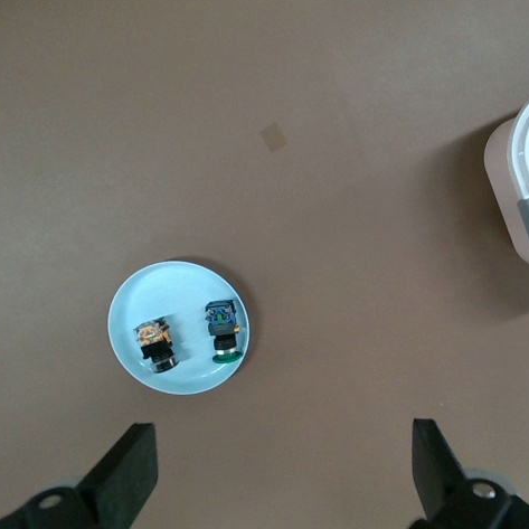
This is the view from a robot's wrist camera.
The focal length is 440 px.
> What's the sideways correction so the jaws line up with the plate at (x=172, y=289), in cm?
Left: 17.7 centimetres.
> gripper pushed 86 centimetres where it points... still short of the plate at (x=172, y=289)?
No.
